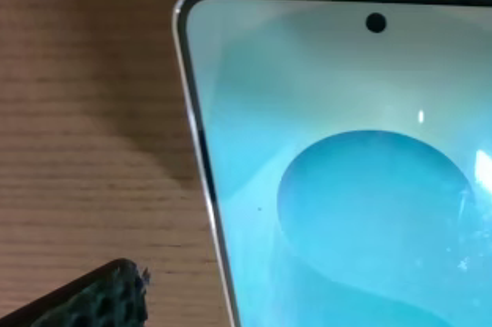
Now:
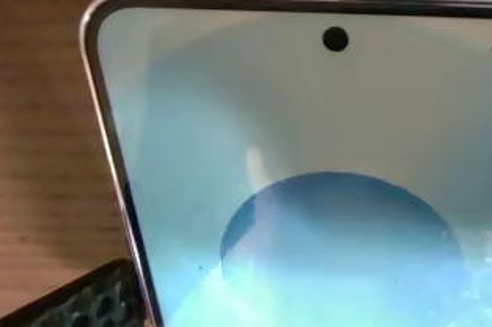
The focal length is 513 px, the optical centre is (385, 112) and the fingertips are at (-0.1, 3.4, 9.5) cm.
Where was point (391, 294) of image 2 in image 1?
[412, 231]
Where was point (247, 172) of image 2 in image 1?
[301, 130]
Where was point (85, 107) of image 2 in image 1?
[172, 78]
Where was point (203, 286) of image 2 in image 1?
[261, 224]
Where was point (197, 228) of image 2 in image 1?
[258, 177]
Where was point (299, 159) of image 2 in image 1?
[344, 119]
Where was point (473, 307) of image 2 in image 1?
[483, 244]
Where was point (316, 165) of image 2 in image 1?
[357, 124]
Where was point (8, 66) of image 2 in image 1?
[109, 43]
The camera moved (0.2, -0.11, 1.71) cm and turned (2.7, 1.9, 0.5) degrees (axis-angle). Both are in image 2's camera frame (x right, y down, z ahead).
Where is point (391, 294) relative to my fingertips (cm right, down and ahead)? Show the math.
In image 1: (412, 231)
Lens distortion: small
Without the rotation = (412, 231) rotated by (-2.7, -1.9, -0.5) degrees = (396, 256)
Parallax in y = 256 - 294 = -38 px
Pixels from centre = 256 - 112 = 144 px
Depth = (focal length × move down - pixels from centre × move ahead) / parallax = (513 × (-0.11) - 144 × 1.71) / (-38) = (-56.43 - 246.24) / (-38) = -302.67 / (-38) = 8.0 cm
Right of the camera = (x - centre x) × depth / focal length = (391 - 385) × 8.0 / 513 = 0.1 cm
Down from the camera = (y - centre y) × depth / focal length = (294 - 112) × 8.0 / 513 = 2.8 cm
Offset = (right, down, depth) - fingertips = (0.1, 2.8, 8.0) - (-0.1, 3.4, 9.5) = (0.2, -0.6, -1.5) cm
Between the fingers? maybe
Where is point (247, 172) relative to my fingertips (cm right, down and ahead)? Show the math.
In image 1: (301, 130)
Lens distortion: small
Without the rotation = (301, 130) rotated by (-2.7, -1.9, -0.5) degrees = (283, 155)
Parallax in x = 283 - 247 = 36 px
Pixels from centre = 283 - 385 = -102 px
Depth = (focal length × move right - pixels from centre × move ahead) / parallax = (513 × 0.2 - (-102) × 1.71) / 36 = (102.6 - (-174.42)) / 36 = 277.02 / 36 = 7.7 cm
Right of the camera = (x - centre x) × depth / focal length = (247 - 385) × 7.7 / 513 = -2.1 cm
Down from the camera = (y - centre y) × depth / focal length = (172 - 112) × 7.7 / 513 = 0.9 cm
Offset = (right, down, depth) - fingertips = (-2.1, 0.9, 7.7) - (-0.1, 3.4, 9.5) = (-2.0, -2.5, -1.8) cm
Between the fingers? no
